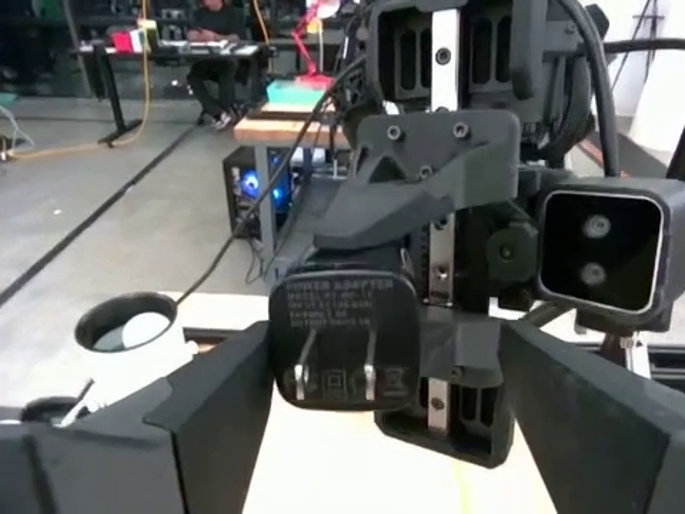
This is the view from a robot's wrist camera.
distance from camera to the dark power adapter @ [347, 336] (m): 0.10
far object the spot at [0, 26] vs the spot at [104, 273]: spot at [0, 26]
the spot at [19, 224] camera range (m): 2.86
